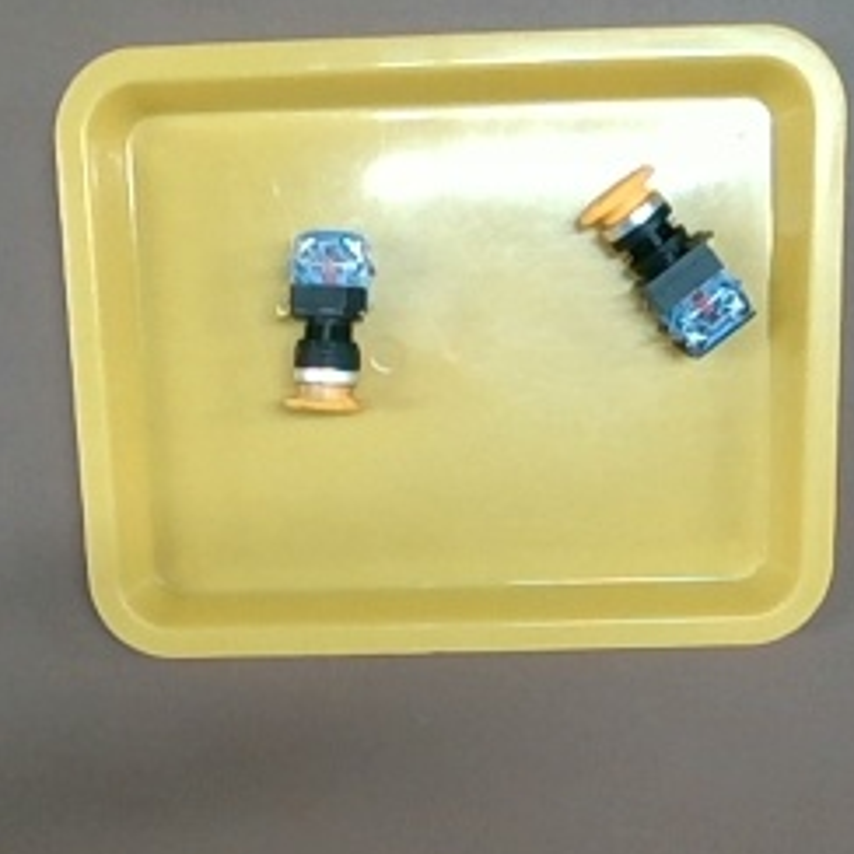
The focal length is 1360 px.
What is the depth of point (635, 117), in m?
0.586
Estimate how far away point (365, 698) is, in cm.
64.3
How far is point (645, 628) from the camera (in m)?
0.607
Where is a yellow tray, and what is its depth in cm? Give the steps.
Pixel: (481, 523)
Edge pixels: (72, 354), (842, 332)
Size in pixels = sqrt((842 - 72)^2 + (354 - 332)^2) = 770 px
Actual size: about 33.3 cm
Depth = focal length * actual size / size in pixels = 1360 * 33.3 / 770 = 58.8 cm
